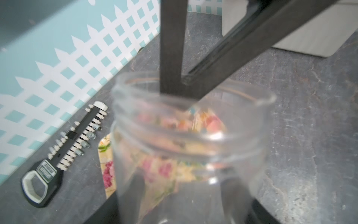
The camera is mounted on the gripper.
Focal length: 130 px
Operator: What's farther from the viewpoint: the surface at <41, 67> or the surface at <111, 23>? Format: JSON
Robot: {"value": "surface at <111, 23>"}
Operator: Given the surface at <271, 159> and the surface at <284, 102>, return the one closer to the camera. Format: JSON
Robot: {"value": "surface at <271, 159>"}
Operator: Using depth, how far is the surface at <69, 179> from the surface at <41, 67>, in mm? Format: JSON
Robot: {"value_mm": 318}
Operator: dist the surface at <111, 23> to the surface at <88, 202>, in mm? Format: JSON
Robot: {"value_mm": 535}
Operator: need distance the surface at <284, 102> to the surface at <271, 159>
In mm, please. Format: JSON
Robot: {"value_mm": 141}
